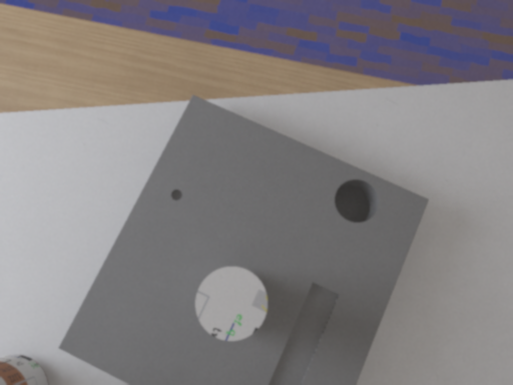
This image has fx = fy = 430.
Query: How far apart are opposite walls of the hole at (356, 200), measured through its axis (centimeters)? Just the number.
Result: 3
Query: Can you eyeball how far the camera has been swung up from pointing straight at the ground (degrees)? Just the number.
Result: 12
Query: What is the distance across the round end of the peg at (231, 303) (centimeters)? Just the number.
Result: 4
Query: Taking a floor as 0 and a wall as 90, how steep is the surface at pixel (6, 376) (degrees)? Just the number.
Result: 90
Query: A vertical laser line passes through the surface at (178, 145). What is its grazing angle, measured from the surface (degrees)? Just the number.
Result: 90
